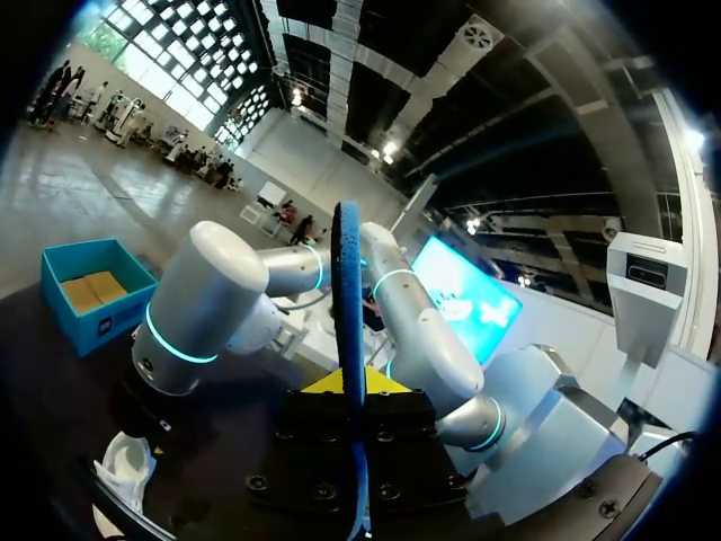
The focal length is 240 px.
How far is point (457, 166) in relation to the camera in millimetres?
5927

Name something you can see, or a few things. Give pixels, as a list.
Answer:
- insole (348,282)

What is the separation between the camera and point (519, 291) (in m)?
2.85

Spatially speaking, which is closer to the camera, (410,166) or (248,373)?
(248,373)

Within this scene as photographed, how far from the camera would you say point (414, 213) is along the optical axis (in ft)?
24.91

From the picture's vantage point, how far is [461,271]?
181.4 cm

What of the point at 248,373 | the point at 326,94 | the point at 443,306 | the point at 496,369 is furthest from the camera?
the point at 326,94

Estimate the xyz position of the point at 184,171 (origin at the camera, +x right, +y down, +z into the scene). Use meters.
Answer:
(-5.879, -3.510, 5.858)

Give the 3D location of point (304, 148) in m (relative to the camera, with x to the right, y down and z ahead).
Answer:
(-2.131, -5.041, 8.272)

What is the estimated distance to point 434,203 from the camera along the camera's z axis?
8356mm

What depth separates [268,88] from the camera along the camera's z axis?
6.92 metres

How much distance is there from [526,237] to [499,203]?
57.08 inches

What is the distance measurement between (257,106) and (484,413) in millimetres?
10997

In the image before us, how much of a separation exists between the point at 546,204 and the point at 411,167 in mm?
4774

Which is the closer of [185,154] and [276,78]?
[185,154]

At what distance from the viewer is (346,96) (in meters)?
5.78

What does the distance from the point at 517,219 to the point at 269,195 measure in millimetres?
8040

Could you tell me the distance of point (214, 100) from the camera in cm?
582.8
